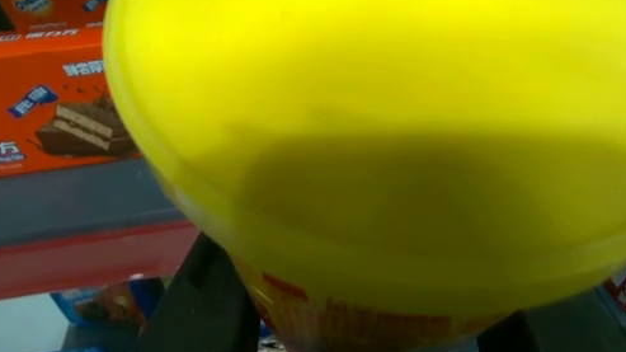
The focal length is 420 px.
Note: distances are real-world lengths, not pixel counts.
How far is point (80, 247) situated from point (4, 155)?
0.333 ft

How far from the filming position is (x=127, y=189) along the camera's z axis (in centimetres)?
30.7

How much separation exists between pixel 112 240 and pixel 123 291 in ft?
1.070

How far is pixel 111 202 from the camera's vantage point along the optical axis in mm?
301

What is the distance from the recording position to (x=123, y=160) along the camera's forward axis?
0.328 metres

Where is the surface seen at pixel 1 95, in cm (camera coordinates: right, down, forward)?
(-20.8, -5.3, 28.1)

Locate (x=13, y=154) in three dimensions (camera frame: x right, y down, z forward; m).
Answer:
(-0.222, -0.016, 0.311)

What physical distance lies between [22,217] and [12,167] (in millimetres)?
49

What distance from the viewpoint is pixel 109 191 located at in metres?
0.307

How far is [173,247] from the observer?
0.286 meters

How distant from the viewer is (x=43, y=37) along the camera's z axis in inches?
10.74

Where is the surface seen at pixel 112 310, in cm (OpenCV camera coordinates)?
(-28.6, 19.3, 58.9)

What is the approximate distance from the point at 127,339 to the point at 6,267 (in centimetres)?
37.2

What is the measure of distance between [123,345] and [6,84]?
1.454ft

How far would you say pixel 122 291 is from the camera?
0.561m

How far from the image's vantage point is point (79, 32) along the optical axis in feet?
0.904

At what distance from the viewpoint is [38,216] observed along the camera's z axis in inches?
11.62
